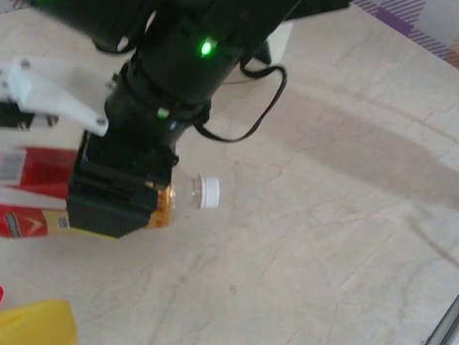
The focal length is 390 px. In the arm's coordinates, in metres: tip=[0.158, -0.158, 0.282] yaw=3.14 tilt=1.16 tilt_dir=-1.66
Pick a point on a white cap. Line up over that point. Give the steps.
White cap: pixel (208, 193)
Going straight down, the gripper lands: below the picture
Error right in the picture ≈ -0.015 m
Error up in the picture ≈ 0.190 m
Picture right, in the arm's axes = (cos(yaw), sin(yaw)) = (cos(3.14), sin(3.14)) = (-1.000, 0.002)
Picture up, in the arm's axes = (-sin(yaw), cos(yaw)) = (-0.002, -1.000)
Move = error right × picture right + error up × picture up = -0.015 × (-1.000, 0.002) + 0.190 × (-0.002, -1.000) = (0.015, -0.190) m
New position = tip + move = (0.158, -0.158) + (0.015, -0.190) = (0.173, -0.348) m
Distance to move = √(0.015² + (-0.190)²) = 0.191 m
Lined up before the move (within 0.02 m)? 0.191 ≥ 0.02, so no
